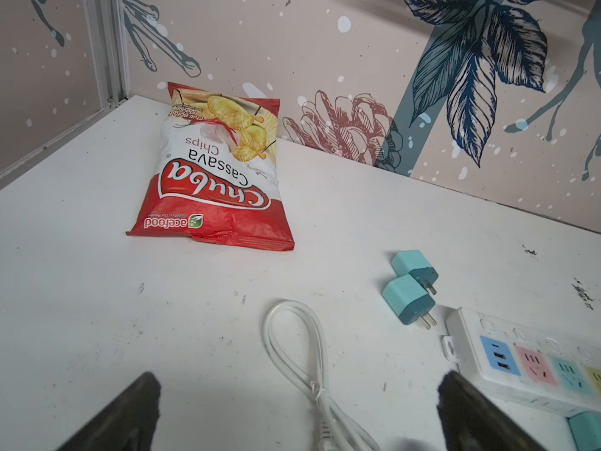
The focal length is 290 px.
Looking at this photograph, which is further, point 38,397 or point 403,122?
point 403,122

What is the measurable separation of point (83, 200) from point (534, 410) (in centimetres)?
53.8

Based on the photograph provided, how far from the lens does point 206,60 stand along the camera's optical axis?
1.760 feet

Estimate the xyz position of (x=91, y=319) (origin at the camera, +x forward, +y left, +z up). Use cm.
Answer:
(24.4, 17.9, -7.5)

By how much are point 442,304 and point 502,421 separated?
1.102 ft

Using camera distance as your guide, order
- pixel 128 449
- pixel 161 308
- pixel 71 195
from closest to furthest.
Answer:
pixel 128 449
pixel 161 308
pixel 71 195

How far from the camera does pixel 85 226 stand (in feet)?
1.005

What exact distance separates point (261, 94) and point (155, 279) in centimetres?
41.4

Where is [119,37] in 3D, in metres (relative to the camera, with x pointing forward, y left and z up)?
(0.508, 0.327, 0.317)

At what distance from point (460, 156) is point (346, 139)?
0.253m

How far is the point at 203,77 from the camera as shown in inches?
21.82

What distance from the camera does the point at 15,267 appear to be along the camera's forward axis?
0.842ft

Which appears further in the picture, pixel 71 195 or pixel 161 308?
pixel 71 195

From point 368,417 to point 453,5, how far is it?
1.904 feet

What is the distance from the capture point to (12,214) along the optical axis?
293mm

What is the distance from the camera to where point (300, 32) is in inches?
19.92

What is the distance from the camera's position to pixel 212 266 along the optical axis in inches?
12.51

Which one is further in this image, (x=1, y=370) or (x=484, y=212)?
(x=484, y=212)

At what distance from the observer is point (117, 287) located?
271mm

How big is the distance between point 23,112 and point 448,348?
0.626 metres

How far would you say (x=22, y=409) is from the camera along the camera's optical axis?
0.194 meters

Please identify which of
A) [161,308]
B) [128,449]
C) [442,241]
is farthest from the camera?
[442,241]

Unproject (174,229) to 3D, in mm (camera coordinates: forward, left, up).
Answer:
(318, 140, -4)
